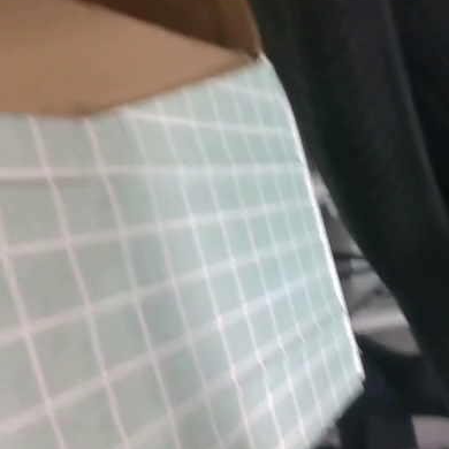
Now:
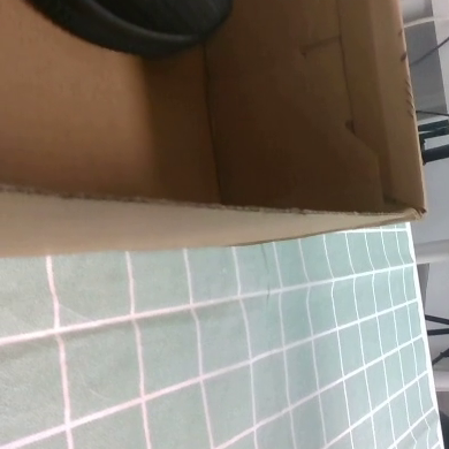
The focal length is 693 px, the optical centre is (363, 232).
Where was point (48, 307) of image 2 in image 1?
out of view
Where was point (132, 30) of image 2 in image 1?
out of view
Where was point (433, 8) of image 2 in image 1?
out of view
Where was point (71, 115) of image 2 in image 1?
out of view
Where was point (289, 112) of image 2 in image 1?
out of view
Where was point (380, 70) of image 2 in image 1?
out of view
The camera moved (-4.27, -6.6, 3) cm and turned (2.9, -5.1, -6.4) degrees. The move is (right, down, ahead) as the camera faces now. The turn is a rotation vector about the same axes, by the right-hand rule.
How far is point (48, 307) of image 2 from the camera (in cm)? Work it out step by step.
Same point in image 1: out of view, so can't triangulate
Depth ≈ 27.5 cm
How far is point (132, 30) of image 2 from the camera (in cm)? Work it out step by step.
Same point in image 1: out of view, so can't triangulate
Depth ≈ 30.5 cm
